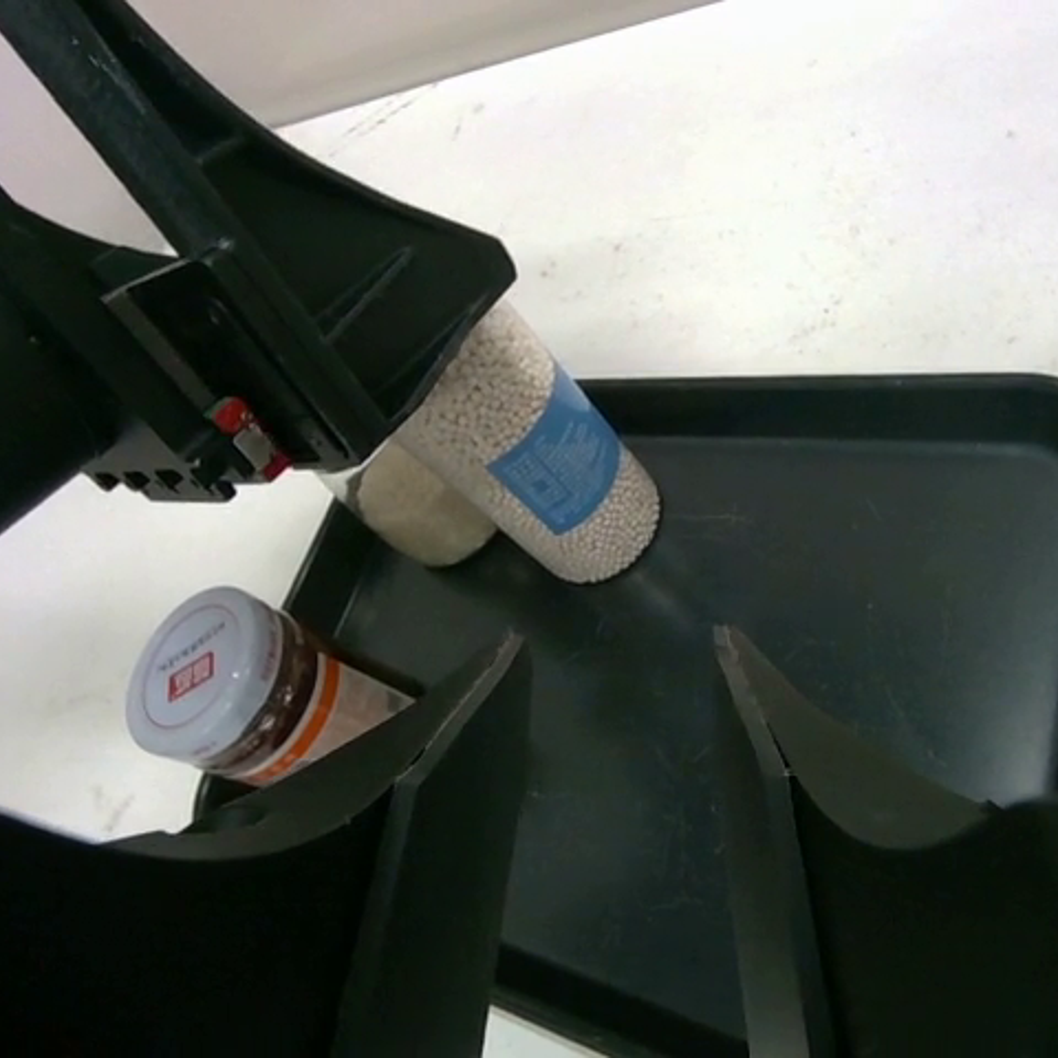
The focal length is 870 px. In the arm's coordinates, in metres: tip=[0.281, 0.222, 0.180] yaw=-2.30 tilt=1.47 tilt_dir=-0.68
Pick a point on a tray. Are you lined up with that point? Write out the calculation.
Tray: at (915, 541)
Going straight down, the gripper lands at: (854, 851)
Error right in the image ≈ 0.038 m
Error up in the image ≈ 0.103 m
Image right, in the arm's axes = (cos(yaw), sin(yaw)) = (cos(-2.30), sin(-2.30)) = (-0.666, -0.746)
Image up, in the arm's axes = (-sin(yaw), cos(yaw)) = (0.746, -0.666)
Move = error right × image right + error up × image up = 0.038 × (-0.666, -0.746) + 0.103 × (0.746, -0.666) = (0.052, -0.097) m
Goal = tip + move = (0.281, 0.222) + (0.052, -0.097) = (0.333, 0.125) m
Length of the move = √(0.052² + (-0.097)²) = 0.110 m
Lined up (within 0.02 m)? 0.110 ≥ 0.02, so no
